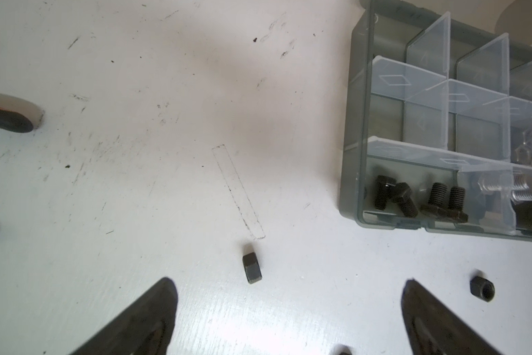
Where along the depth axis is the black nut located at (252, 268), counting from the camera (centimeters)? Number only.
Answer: 19.1
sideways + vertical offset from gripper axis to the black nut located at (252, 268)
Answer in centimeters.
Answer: left: 3.1, down: 7.2
